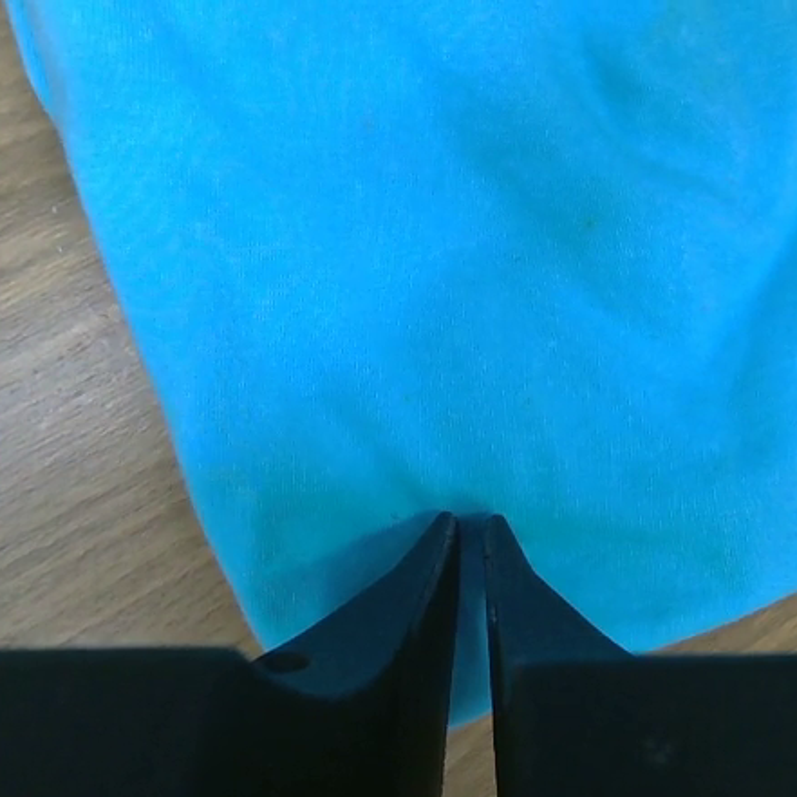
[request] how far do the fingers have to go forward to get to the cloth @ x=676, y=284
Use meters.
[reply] The cloth @ x=676, y=284 is 0.046 m ahead.
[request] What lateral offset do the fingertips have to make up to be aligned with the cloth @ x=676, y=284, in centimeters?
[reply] Approximately 4.6 cm to the right.
